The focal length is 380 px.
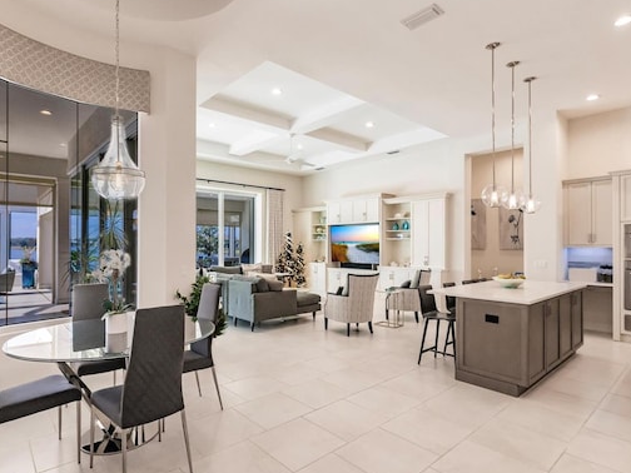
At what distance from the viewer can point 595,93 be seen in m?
5.24

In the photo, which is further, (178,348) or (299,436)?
(299,436)

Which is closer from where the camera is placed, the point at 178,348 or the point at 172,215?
the point at 178,348

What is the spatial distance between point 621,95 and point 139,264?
6.41m

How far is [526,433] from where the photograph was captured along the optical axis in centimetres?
274

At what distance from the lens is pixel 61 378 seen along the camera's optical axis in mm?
2358

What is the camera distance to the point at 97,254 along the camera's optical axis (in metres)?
4.09

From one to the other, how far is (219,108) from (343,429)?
4910mm

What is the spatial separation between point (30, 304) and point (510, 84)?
235 inches

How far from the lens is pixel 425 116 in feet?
20.2

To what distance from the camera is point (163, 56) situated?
394 centimetres

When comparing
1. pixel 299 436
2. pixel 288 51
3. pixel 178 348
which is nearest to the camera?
pixel 178 348

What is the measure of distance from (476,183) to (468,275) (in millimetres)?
2078

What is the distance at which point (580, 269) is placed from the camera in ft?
19.0

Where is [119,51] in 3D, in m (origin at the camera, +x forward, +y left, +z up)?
(3.80, 1.97, 1.85)

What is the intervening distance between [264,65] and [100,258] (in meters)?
3.01

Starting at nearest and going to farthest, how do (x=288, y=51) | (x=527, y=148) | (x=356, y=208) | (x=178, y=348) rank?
(x=178, y=348) < (x=288, y=51) < (x=527, y=148) < (x=356, y=208)

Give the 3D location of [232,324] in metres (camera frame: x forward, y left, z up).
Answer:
(6.28, 1.40, -1.48)

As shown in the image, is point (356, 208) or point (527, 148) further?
point (356, 208)

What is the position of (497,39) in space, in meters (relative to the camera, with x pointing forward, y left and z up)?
(3.89, -1.78, 1.93)

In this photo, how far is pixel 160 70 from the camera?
3.95m

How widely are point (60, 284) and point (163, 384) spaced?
8.30ft

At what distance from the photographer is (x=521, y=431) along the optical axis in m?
2.78
